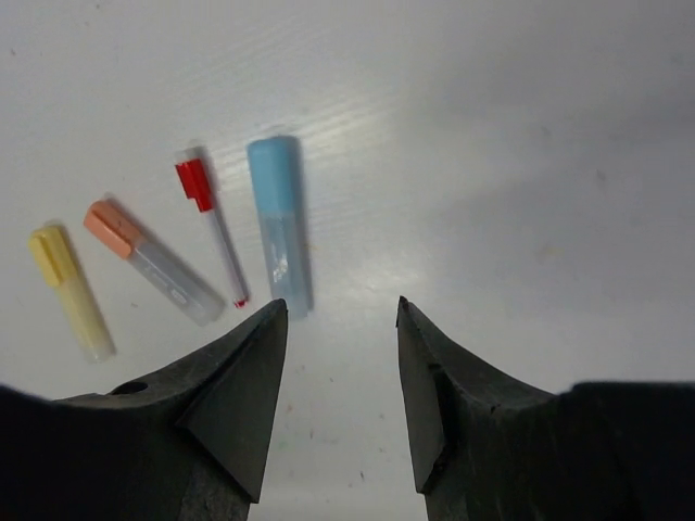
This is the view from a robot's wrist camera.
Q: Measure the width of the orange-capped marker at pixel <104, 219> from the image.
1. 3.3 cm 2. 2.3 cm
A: 2. 2.3 cm
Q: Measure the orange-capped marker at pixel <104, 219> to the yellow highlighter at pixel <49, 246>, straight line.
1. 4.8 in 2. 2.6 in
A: 2. 2.6 in
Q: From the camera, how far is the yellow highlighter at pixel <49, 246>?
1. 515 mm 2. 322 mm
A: 2. 322 mm
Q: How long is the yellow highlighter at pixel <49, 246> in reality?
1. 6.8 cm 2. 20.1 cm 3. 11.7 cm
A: 3. 11.7 cm
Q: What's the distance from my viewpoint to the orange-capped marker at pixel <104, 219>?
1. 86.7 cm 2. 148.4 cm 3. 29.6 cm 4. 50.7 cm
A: 3. 29.6 cm
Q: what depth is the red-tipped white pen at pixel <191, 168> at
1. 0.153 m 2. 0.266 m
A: 2. 0.266 m
